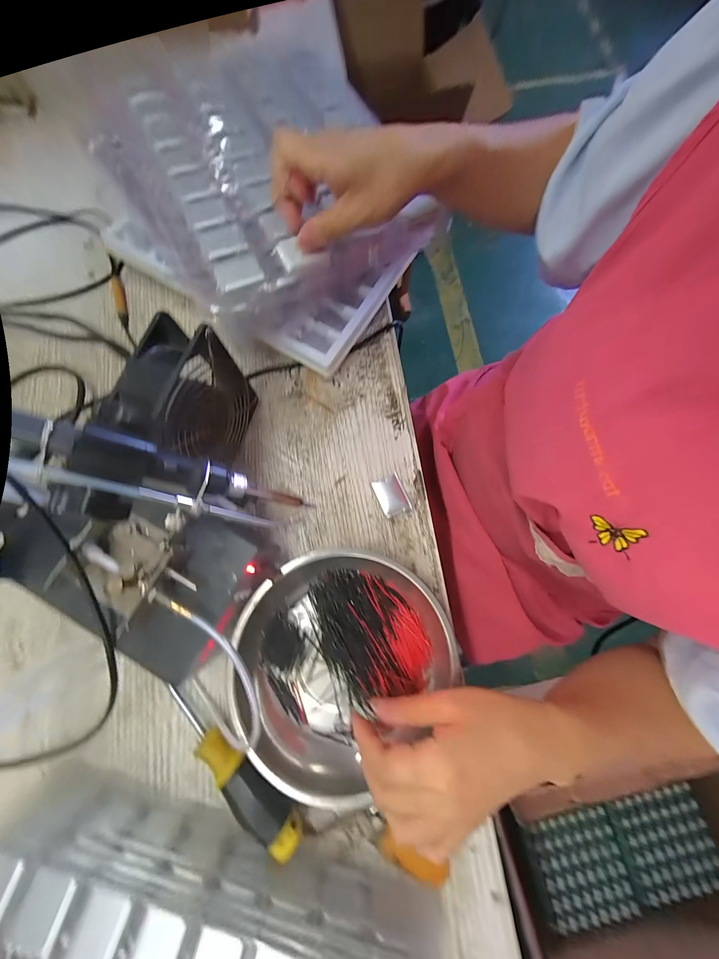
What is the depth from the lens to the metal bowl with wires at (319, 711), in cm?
26.8
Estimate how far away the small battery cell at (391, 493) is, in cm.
31.6
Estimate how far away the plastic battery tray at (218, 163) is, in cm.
29.6
